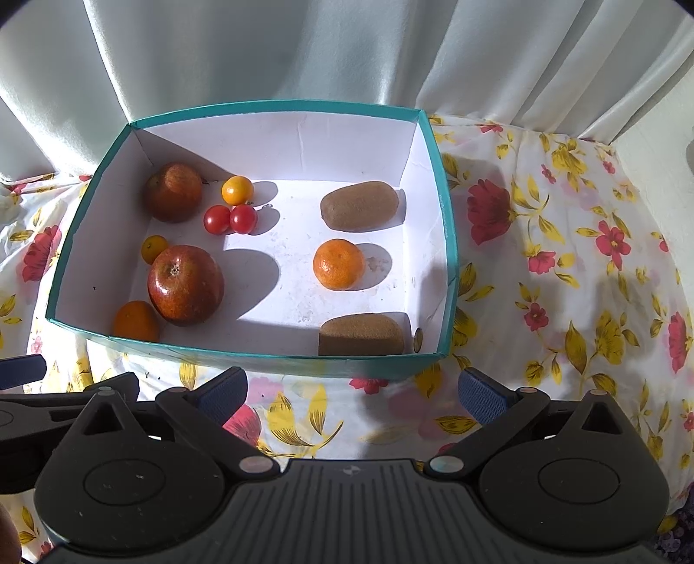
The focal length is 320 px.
If a cover slid in from the right edge of the image, would the red tomato at x=244, y=218 be hidden after or before the kiwi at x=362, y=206?
after
From the camera, which is not to the right of the other, the kiwi or the red tomato at x=244, y=218?
the red tomato
A case fits the kiwi snugly. Would there be room to spare if the red tomato at x=244, y=218 were put in it instead?
yes
Which of the red tomato at x=244, y=218 or the kiwi would leave more free room in a box after being packed?
the red tomato
